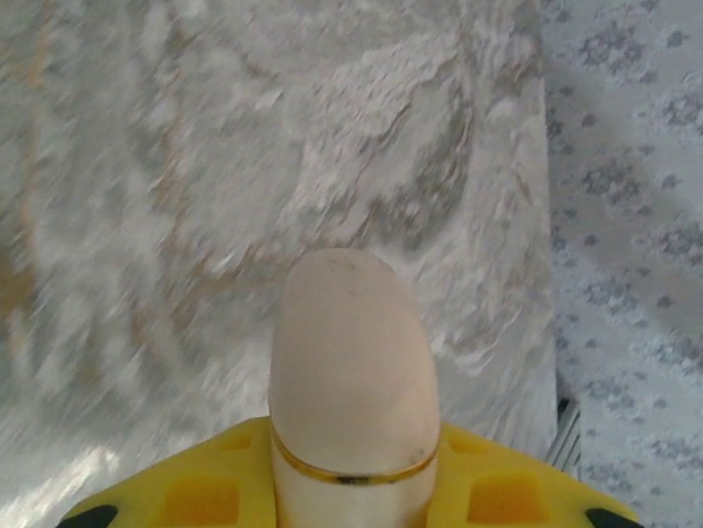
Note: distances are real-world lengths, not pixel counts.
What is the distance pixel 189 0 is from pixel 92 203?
0.226 feet

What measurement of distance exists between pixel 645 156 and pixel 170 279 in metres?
0.42

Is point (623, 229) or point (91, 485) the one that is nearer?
point (91, 485)

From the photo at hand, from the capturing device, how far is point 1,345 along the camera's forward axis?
0.404 feet

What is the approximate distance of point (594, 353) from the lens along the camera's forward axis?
53.6 cm

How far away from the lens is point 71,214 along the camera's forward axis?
13.3 centimetres

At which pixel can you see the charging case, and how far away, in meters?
(352, 364), 0.064 meters

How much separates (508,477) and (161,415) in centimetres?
12.6

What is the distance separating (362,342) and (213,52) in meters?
0.13

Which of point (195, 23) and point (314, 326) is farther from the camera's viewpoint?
point (195, 23)

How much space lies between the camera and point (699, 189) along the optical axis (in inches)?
16.82

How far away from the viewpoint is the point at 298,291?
0.241ft

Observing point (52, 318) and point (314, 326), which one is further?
point (52, 318)

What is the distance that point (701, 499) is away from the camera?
20.84 inches

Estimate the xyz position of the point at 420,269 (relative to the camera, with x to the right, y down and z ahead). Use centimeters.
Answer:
(3.7, 0.3, 28.0)

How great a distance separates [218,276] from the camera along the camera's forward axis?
0.17m

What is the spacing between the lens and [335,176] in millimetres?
217

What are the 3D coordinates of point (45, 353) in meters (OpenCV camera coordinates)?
(-0.080, 0.023, 0.132)
